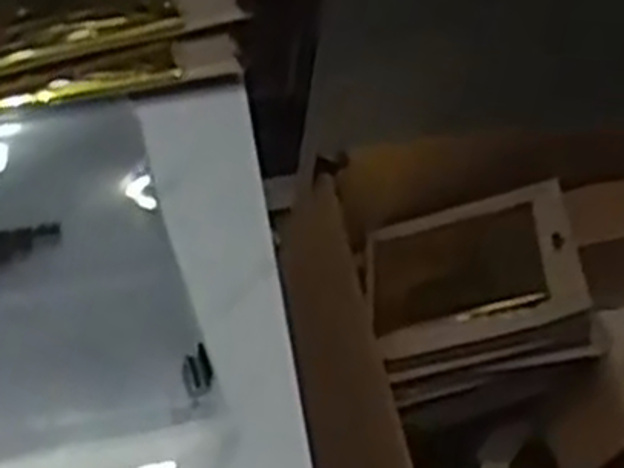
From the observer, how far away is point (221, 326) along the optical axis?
0.45m

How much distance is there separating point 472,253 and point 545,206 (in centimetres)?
7.1

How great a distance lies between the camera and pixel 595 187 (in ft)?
3.40

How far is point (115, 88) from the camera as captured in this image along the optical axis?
1.719 feet

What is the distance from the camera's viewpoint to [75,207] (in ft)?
1.57

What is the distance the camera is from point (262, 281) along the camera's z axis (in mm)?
463

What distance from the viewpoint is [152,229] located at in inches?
18.99

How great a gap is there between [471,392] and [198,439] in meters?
0.52

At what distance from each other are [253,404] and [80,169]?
13.8 cm

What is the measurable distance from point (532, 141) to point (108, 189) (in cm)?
59.0

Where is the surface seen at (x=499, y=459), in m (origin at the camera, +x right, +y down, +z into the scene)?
(0.148, 0.182, 0.959)

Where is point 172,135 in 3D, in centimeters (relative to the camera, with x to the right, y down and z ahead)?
(-6.1, -4.3, 51.1)

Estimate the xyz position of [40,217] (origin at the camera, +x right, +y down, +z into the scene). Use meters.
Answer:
(-0.112, -0.007, 0.475)

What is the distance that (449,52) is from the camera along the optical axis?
1.42 metres

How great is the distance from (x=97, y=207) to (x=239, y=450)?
0.445 ft

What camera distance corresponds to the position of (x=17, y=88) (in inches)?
20.06

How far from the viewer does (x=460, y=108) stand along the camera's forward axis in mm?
1519
